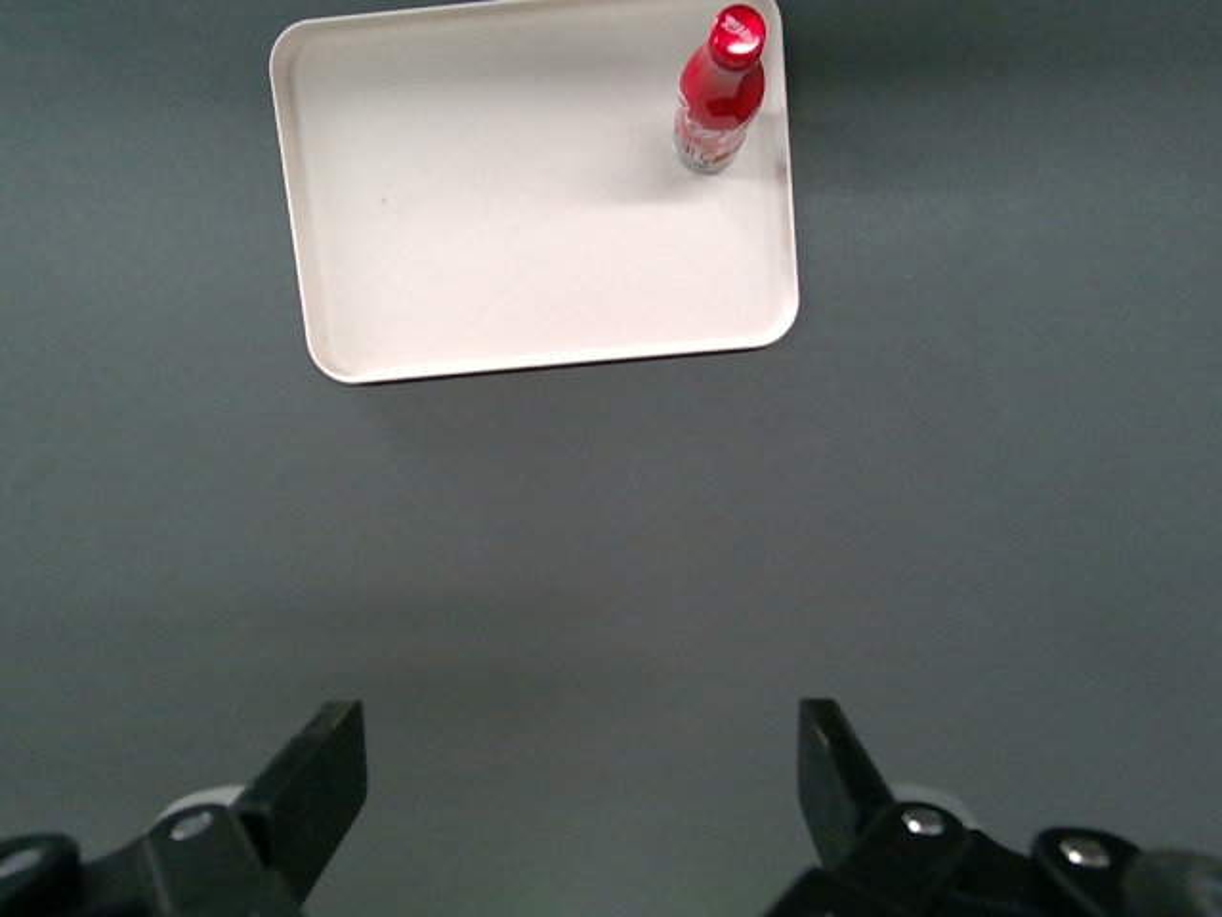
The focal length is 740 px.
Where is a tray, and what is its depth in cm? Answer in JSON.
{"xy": [499, 211], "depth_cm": 55.4}
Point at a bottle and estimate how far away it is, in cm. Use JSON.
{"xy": [722, 75], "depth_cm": 39.7}
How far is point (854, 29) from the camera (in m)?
0.54
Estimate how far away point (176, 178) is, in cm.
55.0
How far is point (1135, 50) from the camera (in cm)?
54.0
